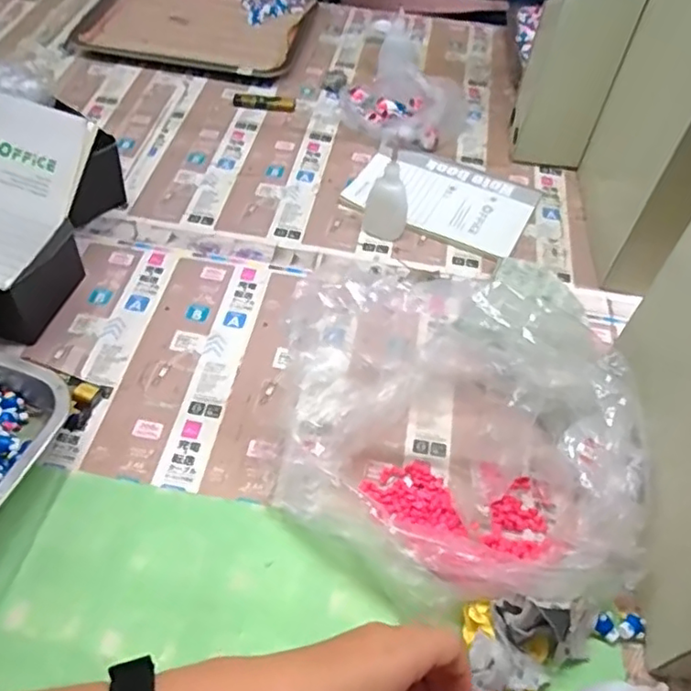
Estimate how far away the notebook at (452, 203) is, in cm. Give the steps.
Edge pixels: (360, 172), (524, 230)
True span ≈ 19.9 cm
Span in the image = √((524 - 360)² + (230 - 172)²) = 174 px
Focal length ≈ 610 px
Depth = focal length · true span / span in the image = 610 · 19.9 / 174 = 69.8 cm
